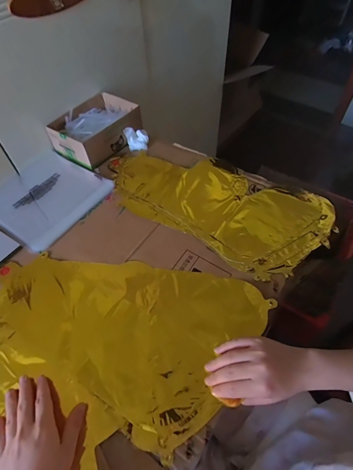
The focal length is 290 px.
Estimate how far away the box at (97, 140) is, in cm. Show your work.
Edge pixels: (59, 154), (135, 103)
Actual size ≈ 21.7 cm
Size in the image = √((135 - 59)² + (154 - 103)²) = 92 px
Distance = focal length · actual size / size in the image = 290 · 21.7 / 92 = 68.4 cm
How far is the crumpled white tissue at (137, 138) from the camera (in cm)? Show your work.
Edge pixels: (125, 138), (149, 138)
Actual size ≈ 5.4 cm
Size in the image = 149 - 125 = 24 px
Distance = focal length · actual size / size in the image = 290 · 5.4 / 24 = 65.2 cm
